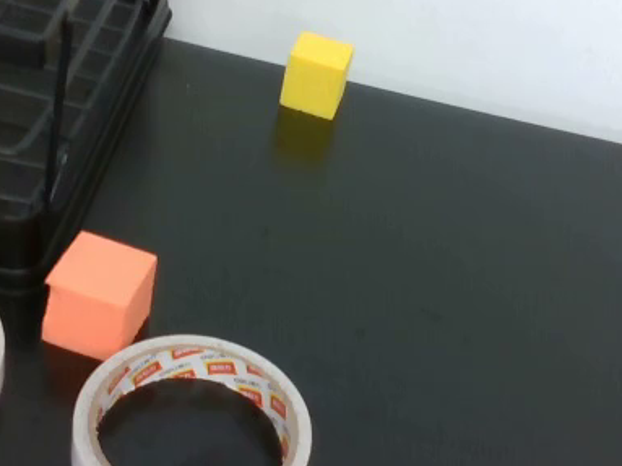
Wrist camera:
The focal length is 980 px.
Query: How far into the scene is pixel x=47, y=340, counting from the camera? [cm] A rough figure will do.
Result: 44
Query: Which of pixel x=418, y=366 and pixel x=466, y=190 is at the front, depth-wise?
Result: pixel x=418, y=366
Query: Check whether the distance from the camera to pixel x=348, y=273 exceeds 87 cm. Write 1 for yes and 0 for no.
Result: 0
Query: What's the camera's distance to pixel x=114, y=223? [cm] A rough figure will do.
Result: 51
